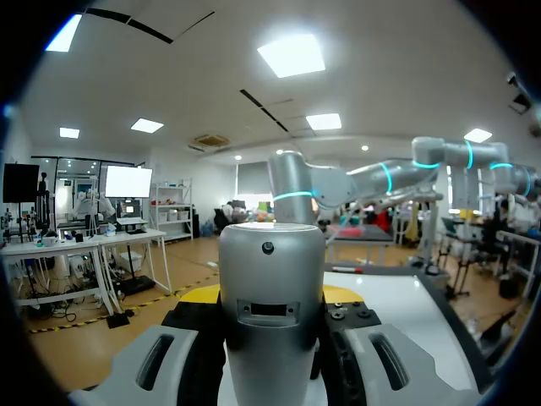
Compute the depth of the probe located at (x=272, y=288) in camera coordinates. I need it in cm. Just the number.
6.9
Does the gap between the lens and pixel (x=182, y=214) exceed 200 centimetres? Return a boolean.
True
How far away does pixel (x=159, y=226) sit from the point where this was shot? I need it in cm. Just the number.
400.0
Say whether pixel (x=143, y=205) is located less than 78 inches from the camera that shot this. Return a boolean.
False
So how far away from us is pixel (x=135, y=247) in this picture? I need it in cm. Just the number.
313.5
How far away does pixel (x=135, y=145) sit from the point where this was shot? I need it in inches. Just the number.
136.6
